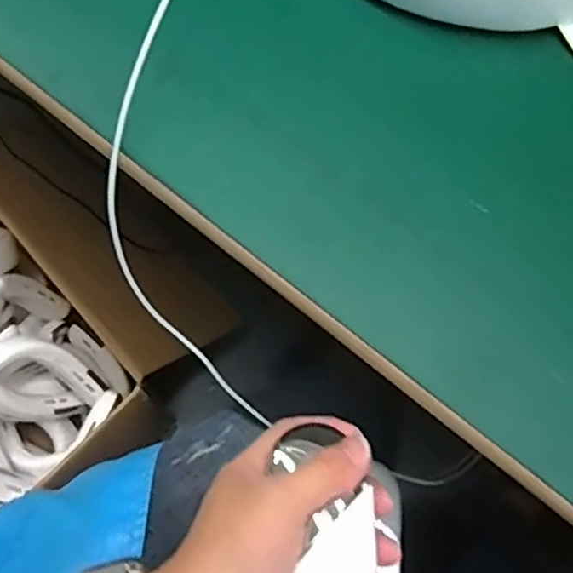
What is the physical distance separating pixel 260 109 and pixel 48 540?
307mm

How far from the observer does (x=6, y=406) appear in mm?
796

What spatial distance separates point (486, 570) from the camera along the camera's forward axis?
1.903ft

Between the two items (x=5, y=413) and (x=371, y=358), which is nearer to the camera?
(x=371, y=358)

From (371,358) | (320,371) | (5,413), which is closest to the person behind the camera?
(371,358)

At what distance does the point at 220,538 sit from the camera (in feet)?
0.983

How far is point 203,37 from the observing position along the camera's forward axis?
1.123ft

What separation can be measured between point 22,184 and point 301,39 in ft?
2.047

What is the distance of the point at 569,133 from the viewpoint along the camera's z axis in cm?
35.1

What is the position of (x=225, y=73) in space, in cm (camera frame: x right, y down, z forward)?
(-3.5, -11.9, 34.9)

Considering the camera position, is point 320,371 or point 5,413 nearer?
point 320,371

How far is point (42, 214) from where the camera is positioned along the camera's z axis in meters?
0.886

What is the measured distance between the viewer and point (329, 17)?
0.361 metres

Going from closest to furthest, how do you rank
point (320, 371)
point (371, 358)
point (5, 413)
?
point (371, 358) < point (320, 371) < point (5, 413)

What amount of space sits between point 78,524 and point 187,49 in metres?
0.310

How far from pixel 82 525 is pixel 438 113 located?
34.1cm

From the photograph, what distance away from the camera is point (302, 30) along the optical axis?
0.360 m

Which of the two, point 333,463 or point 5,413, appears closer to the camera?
point 333,463

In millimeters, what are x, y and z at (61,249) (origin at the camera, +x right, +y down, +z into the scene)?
(-325, -54, 910)

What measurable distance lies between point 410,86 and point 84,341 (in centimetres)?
73.9

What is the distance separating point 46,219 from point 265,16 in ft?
2.065

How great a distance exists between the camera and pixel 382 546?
1.079 feet

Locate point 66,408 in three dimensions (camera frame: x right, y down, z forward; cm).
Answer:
(-30.3, 16.5, 88.6)
